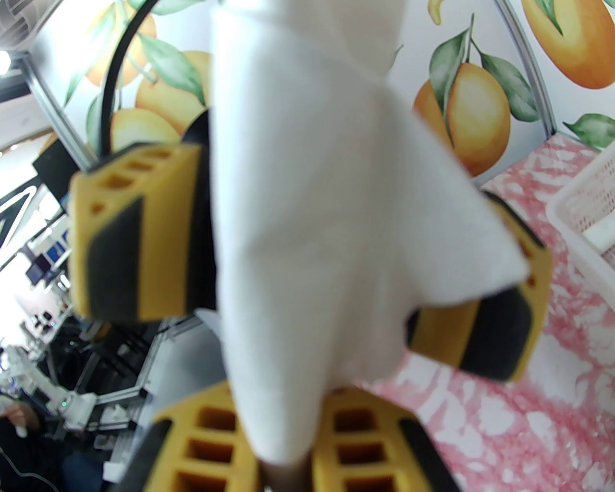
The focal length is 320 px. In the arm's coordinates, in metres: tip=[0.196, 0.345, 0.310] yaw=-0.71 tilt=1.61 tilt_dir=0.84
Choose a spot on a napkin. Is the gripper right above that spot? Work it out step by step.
Napkin: pixel (349, 223)
Where the gripper would land: (296, 391)
Error right in the image: about 0.040 m
Error up in the image: about -0.011 m (measured parallel to the ground, though from here the point appears above the landing spot)
Image right, in the arm's axes = (cos(yaw), sin(yaw)) = (cos(-0.71), sin(-0.71)) = (0.758, -0.652)
Image up, in the arm's axes = (-sin(yaw), cos(yaw)) = (0.652, 0.758)
Move = error right * image right + error up * image up = 0.040 * (0.758, -0.652) + (-0.011) * (0.652, 0.758) = (0.023, -0.034) m
Goal = tip + move = (0.196, 0.345) + (0.023, -0.034) = (0.219, 0.311) m
Length of the move = sqrt(0.023^2 + (-0.034)^2) = 0.041 m
Lined up (within 0.02 m)? 0.041 >= 0.02, so no
